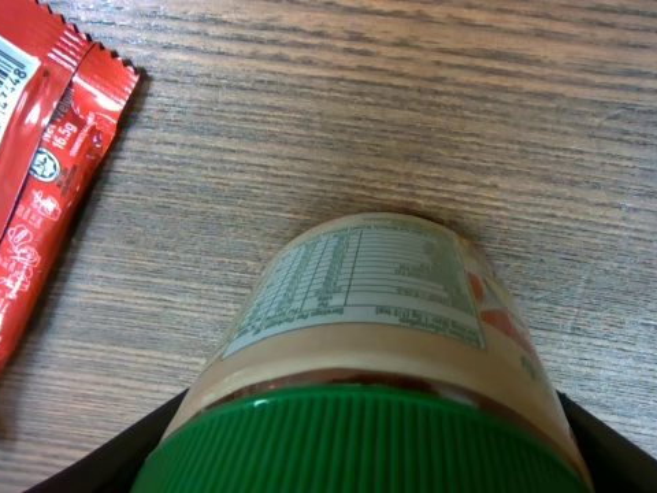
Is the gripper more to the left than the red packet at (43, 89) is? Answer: no
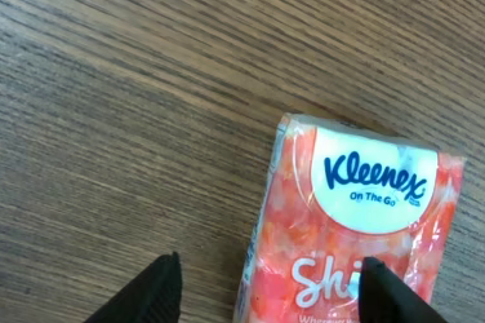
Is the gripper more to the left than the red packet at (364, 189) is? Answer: yes
